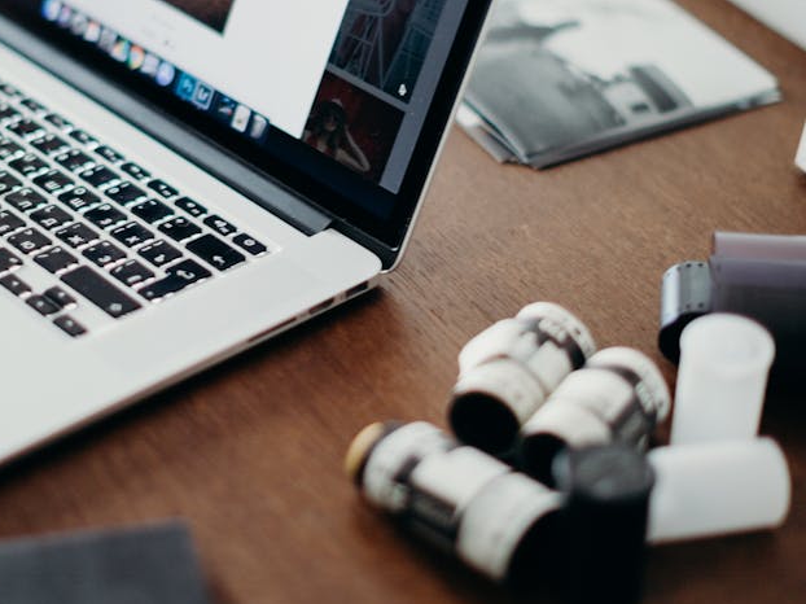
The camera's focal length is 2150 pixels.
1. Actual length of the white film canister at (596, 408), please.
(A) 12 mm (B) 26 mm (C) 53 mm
(C)
